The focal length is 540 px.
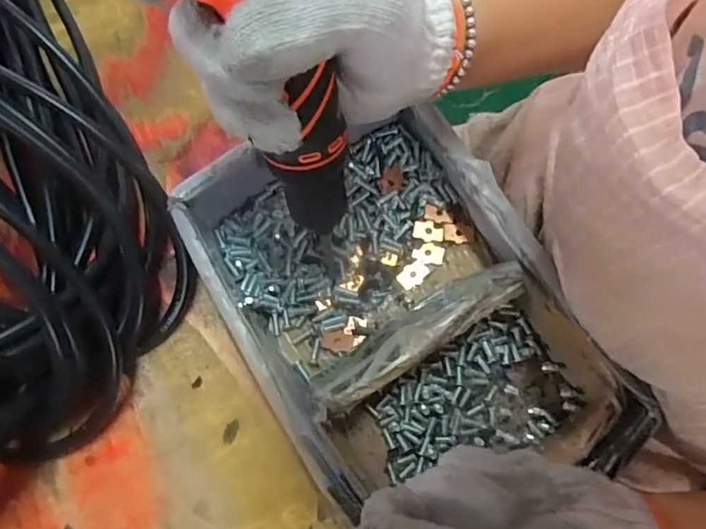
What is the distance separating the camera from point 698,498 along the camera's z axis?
256mm

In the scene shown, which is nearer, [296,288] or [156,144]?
[296,288]

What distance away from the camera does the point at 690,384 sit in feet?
0.733

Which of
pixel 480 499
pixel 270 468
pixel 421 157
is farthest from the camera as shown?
pixel 421 157

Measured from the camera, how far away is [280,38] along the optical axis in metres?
0.171

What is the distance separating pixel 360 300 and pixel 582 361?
5.45 inches

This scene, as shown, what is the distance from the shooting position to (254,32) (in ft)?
0.552

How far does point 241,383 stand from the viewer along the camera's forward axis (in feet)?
1.136

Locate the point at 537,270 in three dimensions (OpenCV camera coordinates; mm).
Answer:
(104, 4, 305)

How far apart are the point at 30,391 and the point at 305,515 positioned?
0.557 ft

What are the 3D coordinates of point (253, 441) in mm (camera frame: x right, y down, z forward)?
(-62, 110, 337)

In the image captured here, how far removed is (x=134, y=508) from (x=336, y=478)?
139mm

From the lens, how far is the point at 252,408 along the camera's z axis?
34.2 cm

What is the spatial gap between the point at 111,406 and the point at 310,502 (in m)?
0.138

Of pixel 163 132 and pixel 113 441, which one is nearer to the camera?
pixel 113 441

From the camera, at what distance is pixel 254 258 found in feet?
1.153

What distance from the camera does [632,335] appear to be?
0.246 metres

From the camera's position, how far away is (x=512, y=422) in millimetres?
335

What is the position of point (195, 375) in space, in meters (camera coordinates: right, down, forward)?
(-0.101, 0.071, 0.347)

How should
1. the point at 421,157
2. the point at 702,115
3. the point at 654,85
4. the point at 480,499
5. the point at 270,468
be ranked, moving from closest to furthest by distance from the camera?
the point at 654,85 → the point at 702,115 → the point at 480,499 → the point at 270,468 → the point at 421,157

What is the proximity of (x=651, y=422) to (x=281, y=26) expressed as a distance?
0.259 meters

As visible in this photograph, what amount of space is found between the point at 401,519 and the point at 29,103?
11.63 inches
